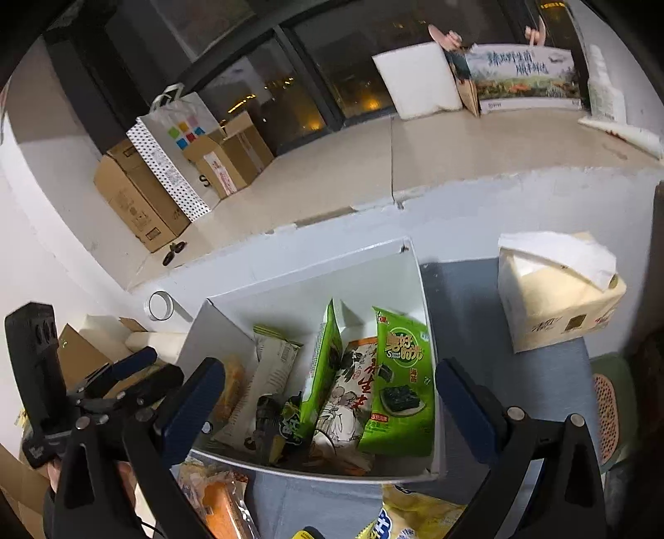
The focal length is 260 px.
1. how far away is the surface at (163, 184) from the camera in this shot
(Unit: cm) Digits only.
62.2
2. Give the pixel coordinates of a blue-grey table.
(465, 290)
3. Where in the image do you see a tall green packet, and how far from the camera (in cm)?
(322, 373), 23.0 cm
